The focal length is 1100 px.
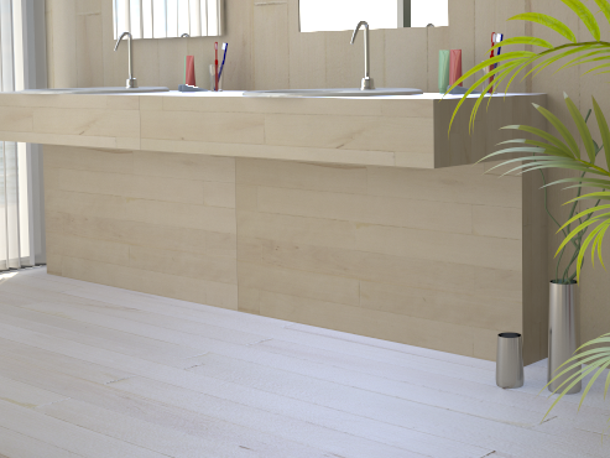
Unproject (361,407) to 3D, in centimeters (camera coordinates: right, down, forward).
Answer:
(15, 45, 281)

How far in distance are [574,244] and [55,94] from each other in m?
1.97

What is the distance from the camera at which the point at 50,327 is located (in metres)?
3.81

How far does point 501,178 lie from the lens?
308 centimetres

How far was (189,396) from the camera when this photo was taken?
2.97 m

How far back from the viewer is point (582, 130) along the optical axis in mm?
1623

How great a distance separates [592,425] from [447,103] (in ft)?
2.84

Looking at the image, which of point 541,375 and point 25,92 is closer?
point 541,375

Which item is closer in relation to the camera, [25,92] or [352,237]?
[352,237]

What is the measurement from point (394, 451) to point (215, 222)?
1671mm

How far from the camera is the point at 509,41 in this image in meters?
1.39

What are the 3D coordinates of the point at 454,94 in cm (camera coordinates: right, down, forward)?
(42, -38, 307)

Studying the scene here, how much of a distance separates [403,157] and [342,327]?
3.10 feet

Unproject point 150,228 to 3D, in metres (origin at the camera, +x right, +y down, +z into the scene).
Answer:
(-0.58, -0.01, 4.27)

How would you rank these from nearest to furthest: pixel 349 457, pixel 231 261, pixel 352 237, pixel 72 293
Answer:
pixel 349 457 < pixel 352 237 < pixel 231 261 < pixel 72 293

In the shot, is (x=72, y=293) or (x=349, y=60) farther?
(x=72, y=293)

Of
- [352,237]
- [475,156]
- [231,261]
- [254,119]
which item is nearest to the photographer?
[475,156]

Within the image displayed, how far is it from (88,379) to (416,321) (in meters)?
0.97

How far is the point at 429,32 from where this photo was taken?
3.37 meters

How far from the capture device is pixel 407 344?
3412 mm

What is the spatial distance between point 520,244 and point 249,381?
0.84m

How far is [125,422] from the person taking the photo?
2774mm

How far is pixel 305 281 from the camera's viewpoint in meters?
3.70
